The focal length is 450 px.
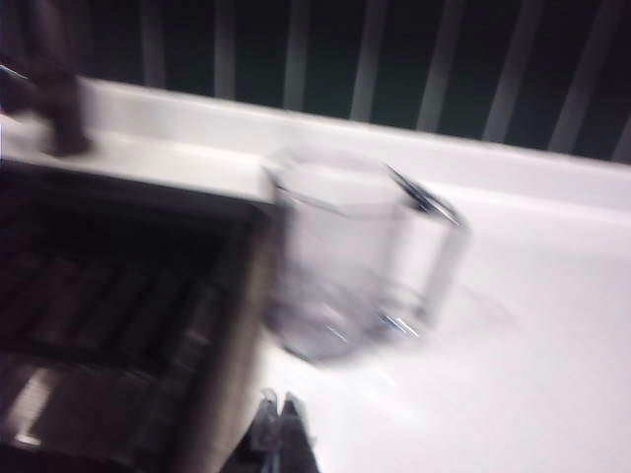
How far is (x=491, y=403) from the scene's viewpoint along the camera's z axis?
251 mm

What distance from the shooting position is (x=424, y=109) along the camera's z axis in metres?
0.50

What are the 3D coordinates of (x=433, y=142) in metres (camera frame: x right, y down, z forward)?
(0.127, -0.105, 0.510)

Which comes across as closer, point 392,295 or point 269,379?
point 269,379

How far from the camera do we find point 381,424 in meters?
0.23

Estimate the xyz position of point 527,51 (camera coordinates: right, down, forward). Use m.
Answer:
(0.216, -0.192, 0.471)

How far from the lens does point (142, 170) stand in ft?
1.49

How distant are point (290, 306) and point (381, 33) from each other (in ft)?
1.11

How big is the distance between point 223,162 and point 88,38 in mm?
193

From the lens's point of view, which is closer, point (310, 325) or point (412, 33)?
point (310, 325)

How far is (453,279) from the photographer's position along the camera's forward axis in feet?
1.19

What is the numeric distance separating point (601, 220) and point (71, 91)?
1.901ft

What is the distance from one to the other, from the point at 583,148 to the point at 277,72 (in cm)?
35.6

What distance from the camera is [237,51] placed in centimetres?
48.6

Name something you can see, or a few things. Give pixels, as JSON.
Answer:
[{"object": "black ribbed sink", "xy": [109, 306]}]

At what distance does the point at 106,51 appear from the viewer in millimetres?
494

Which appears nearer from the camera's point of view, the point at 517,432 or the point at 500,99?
the point at 517,432

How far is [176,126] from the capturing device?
517 mm
